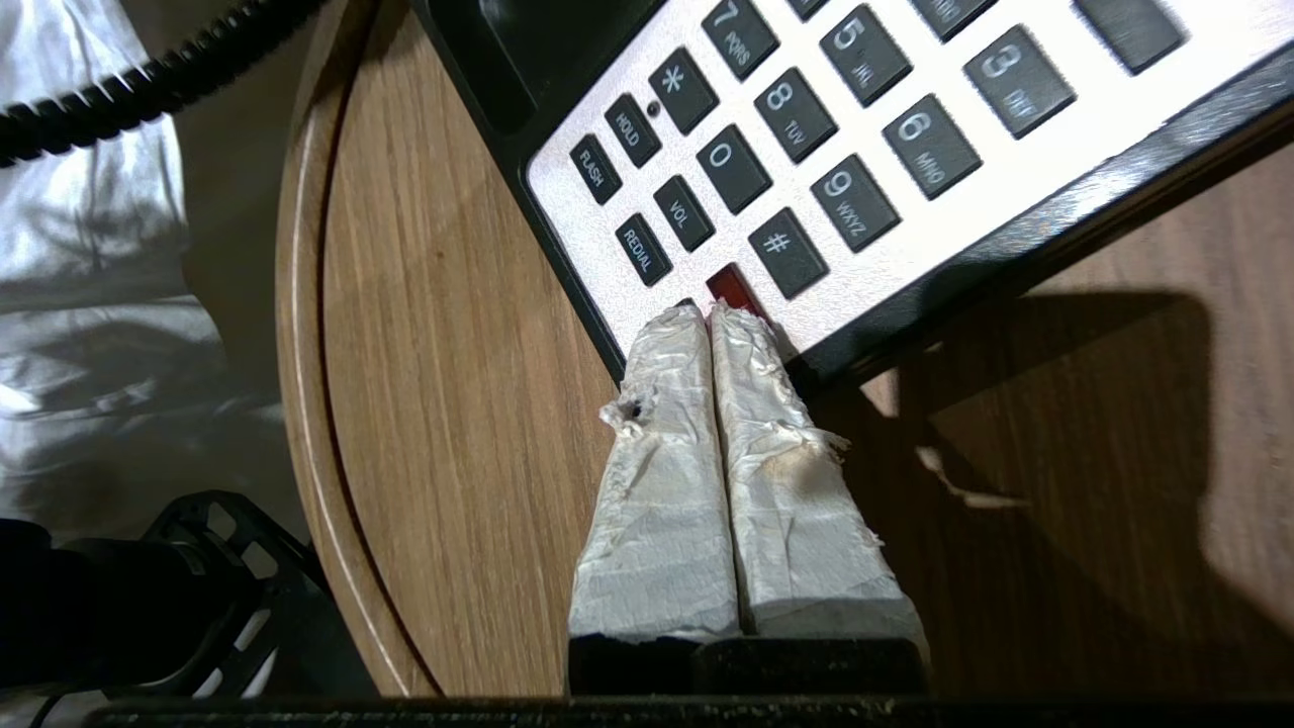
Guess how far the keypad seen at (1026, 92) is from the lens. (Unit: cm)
9.8 cm

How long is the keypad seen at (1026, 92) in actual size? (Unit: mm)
15 mm

